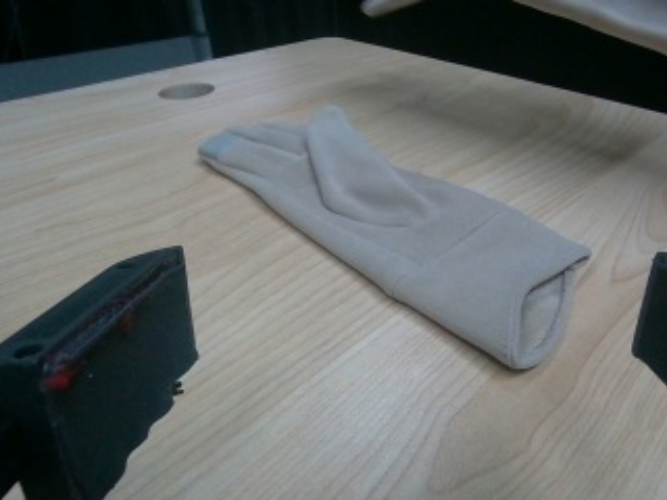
> Please report the distance between the lens and the folded beige glove located at <399, 221>. Tell me briefly.
The folded beige glove located at <399, 221> has a depth from the camera of 24cm.
> Please report the distance between the lens and point <517, 119>. Tell me briefly.
Point <517, 119> has a depth from the camera of 34cm.
> Please report the distance between the lens and point <336, 63>. Tell me briefly.
Point <336, 63> has a depth from the camera of 50cm.
> Please report the distance between the lens and point <634, 392>. Tell me briefly.
Point <634, 392> has a depth from the camera of 15cm.
> Please report the distance between the lens and point <647, 394>. Tell me briefly.
Point <647, 394> has a depth from the camera of 14cm.
> Please report the distance between the lens and point <169, 109>. Tell me briefly.
Point <169, 109> has a depth from the camera of 39cm.
> Can you tell how far point <453, 417> is from the camera? Tell me briefly.
The estimated depth of point <453, 417> from the camera is 14cm.
